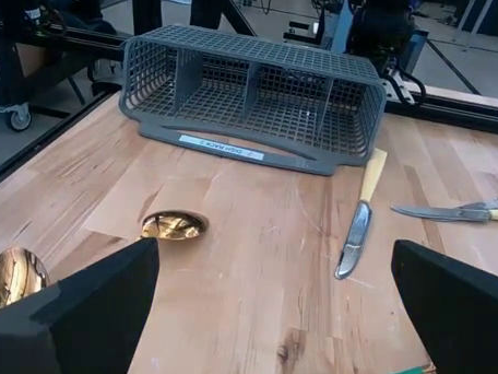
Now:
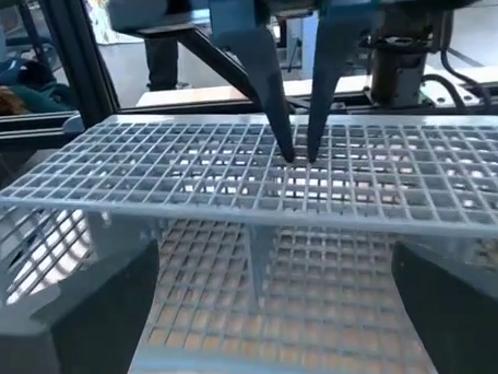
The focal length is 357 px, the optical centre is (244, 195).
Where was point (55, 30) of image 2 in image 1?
out of view
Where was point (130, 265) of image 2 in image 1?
on the gripper
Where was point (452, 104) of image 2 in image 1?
[396, 100]
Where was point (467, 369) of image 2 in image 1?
on the gripper
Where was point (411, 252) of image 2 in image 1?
on the gripper
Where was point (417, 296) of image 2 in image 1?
on the gripper
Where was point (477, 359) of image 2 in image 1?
on the gripper
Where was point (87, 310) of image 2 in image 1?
on the gripper
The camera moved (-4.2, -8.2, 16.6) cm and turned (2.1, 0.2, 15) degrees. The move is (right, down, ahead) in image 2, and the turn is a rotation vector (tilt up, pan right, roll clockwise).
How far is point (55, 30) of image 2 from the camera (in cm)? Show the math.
In image 1: out of view, so can't triangulate
Depth by eye ≈ 35.8 cm
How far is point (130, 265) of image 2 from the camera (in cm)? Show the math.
In image 1: it moves with the camera, so can't triangulate
Depth by eye ≈ 8.4 cm
